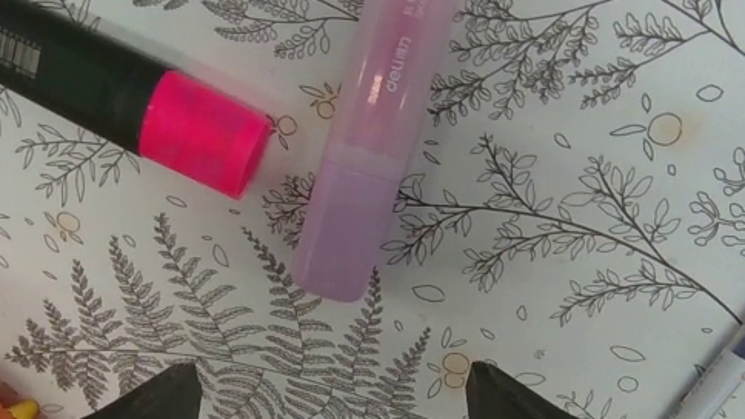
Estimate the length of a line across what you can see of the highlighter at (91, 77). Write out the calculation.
True span: about 2.6 cm
Edge pixels: (71, 120), (110, 39)
Span in pixels = sqrt((110 - 71)^2 + (120 - 39)^2) = 90 px
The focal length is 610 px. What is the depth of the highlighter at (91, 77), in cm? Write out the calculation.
Distance = focal length * true span / span in pixels = 610 * 2.6 / 90 = 17.6 cm
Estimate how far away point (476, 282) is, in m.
0.192
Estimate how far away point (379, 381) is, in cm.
21.0
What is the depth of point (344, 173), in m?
0.167
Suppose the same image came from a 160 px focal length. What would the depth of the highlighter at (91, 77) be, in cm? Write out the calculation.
Distance = focal length * true span / span in pixels = 160 * 2.6 / 90 = 4.6 cm
